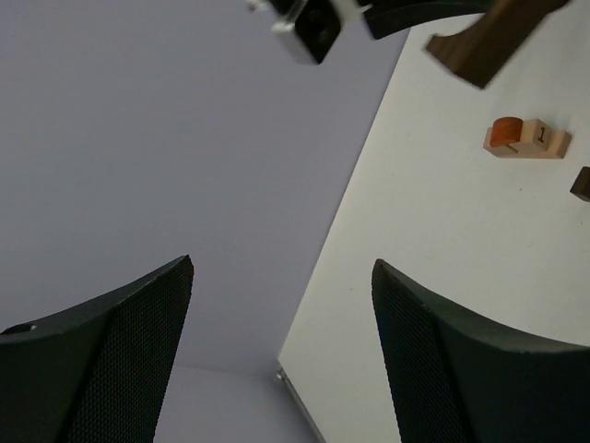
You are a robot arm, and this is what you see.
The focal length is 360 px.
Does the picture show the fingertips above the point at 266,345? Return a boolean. True.
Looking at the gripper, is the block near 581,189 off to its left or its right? Right.
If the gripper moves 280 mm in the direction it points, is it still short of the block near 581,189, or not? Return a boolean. False
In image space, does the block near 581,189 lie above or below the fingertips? Above.
